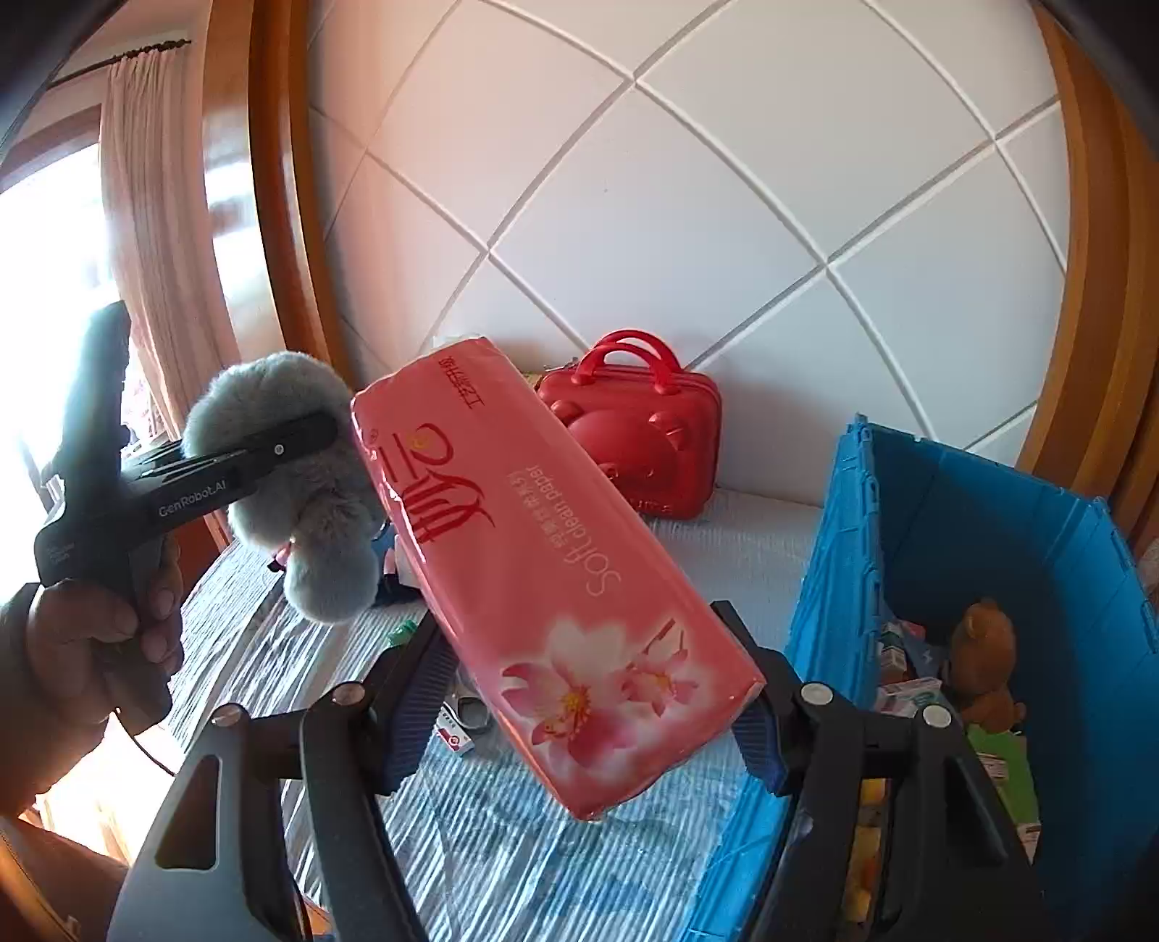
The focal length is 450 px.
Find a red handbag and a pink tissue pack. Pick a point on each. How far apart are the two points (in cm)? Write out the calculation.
Red handbag: at (638, 428), depth ≈ 66.4 cm
Pink tissue pack: at (537, 573), depth ≈ 9.4 cm
Offset across the image ≈ 15.0 cm
Depth offset = 66.4 - 9.4 = 57.0 cm
Straight-line distance = sqrt(offset across the image^2 + depth offset^2) = sqrt(15.0^2 + 57.0^2) = 58.9 cm
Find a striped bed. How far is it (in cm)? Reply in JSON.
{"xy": [508, 834], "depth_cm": 37.1}
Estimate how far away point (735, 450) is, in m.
0.806
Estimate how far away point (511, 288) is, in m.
0.790
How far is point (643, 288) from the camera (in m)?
0.700
